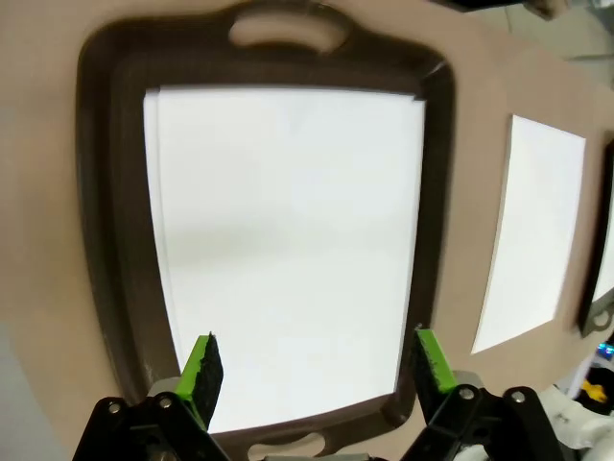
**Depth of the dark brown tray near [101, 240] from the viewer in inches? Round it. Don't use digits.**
nine inches

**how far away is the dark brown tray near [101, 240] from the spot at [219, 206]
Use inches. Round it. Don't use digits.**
four inches

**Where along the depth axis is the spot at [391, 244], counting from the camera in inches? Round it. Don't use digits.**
twelve inches

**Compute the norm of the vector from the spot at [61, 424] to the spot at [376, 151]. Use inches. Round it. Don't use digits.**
sixteen inches

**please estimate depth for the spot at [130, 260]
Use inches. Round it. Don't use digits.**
nine inches

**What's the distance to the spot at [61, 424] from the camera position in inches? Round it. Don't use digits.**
ten inches

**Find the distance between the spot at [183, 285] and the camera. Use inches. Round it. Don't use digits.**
ten inches

